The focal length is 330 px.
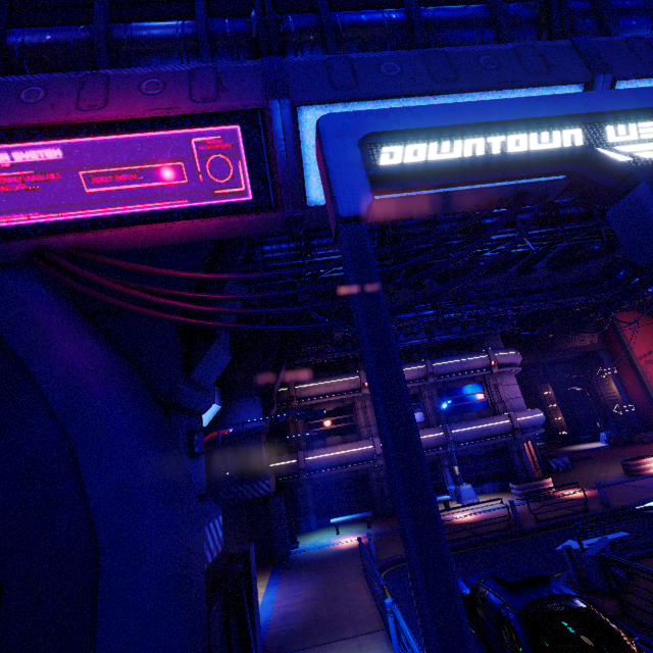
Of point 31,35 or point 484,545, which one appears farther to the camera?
point 484,545

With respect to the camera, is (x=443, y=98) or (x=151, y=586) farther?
(x=443, y=98)

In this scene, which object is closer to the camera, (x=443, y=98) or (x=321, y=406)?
(x=443, y=98)

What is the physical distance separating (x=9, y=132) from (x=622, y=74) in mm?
8939

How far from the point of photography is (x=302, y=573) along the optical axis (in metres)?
13.7

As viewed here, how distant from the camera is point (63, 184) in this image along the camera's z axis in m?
4.63

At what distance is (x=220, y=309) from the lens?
4.68 metres

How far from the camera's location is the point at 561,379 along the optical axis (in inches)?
1507

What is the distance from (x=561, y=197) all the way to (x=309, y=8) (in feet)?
19.1

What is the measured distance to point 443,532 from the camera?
1631 mm

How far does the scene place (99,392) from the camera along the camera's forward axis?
464 centimetres

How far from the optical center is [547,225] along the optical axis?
32.7ft

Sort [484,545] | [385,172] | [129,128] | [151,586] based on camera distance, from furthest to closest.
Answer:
[484,545] > [129,128] > [151,586] > [385,172]

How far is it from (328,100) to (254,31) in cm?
203

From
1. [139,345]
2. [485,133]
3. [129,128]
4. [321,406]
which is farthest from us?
[321,406]

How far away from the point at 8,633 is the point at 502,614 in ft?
25.0

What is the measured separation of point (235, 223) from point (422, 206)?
3.15m

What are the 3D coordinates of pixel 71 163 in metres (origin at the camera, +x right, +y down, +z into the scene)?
(-3.55, -2.27, 4.55)

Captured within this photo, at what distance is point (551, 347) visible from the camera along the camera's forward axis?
34062 mm

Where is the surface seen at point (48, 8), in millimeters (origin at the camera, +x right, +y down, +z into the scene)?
(-4640, -5304, 5449)

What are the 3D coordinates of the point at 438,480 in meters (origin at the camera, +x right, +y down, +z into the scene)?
(7.61, 10.46, 22.25)

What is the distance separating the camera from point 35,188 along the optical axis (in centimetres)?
460

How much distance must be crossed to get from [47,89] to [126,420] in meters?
4.66
